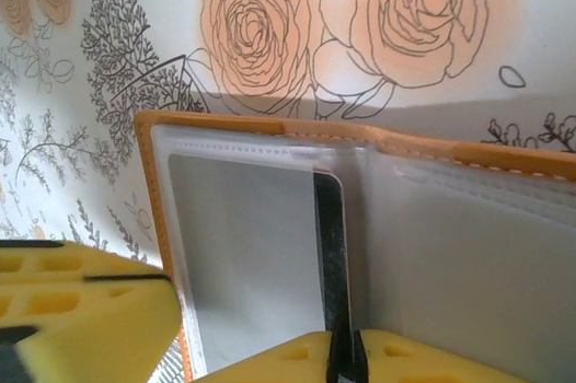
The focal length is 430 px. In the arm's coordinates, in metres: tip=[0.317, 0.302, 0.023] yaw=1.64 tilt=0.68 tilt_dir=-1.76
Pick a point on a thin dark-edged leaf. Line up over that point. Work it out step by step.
Thin dark-edged leaf: at (330, 254)
Going straight down, the gripper lands at: (347, 349)
Gap right in the picture ≈ -0.003 m
Gap up in the picture ≈ 0.022 m
Picture right, in the arm's axes = (cos(yaw), sin(yaw)) = (cos(1.64), sin(1.64)) = (-0.069, 0.998)
Picture up, in the arm's axes = (-sin(yaw), cos(yaw)) = (-0.998, -0.069)
Move = gap right · picture right + gap up · picture up = -0.003 · (-0.069, 0.998) + 0.022 · (-0.998, -0.069) = (-0.022, -0.005) m
Target = tip + move = (0.317, 0.302) + (-0.022, -0.005) = (0.295, 0.297) m
Distance to move = √((-0.022)² + (-0.005)²) = 0.023 m
Lined up to begin with (within 0.02 m)? 0.023 ≥ 0.02, so no
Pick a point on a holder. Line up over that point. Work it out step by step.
Holder: at (514, 161)
Going straight down, the gripper lands at: (347, 349)
Gap right in the picture ≈ 0.029 m
Gap up in the picture ≈ 0.044 m
Picture right, in the arm's axes = (cos(yaw), sin(yaw)) = (cos(1.64), sin(1.64)) = (-0.069, 0.998)
Picture up, in the arm's axes = (-sin(yaw), cos(yaw)) = (-0.998, -0.069)
Move = gap right · picture right + gap up · picture up = 0.029 · (-0.069, 0.998) + 0.044 · (-0.998, -0.069) = (-0.046, 0.026) m
Target = tip + move = (0.317, 0.302) + (-0.046, 0.026) = (0.271, 0.328) m
Distance to move = √((-0.046)² + 0.026²) = 0.053 m
Lined up to begin with (within 0.02 m)? 0.053 ≥ 0.02, so no
